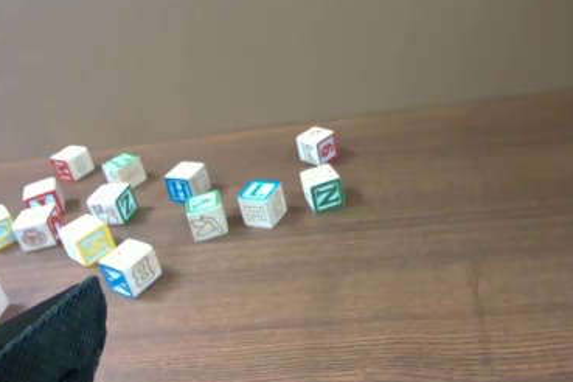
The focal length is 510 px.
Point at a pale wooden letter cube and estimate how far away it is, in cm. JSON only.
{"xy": [204, 208], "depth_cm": 44.0}
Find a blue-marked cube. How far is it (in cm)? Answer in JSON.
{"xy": [263, 196], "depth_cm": 43.9}
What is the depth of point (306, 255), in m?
0.405
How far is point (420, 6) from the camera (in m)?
0.584
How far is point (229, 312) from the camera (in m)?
0.358
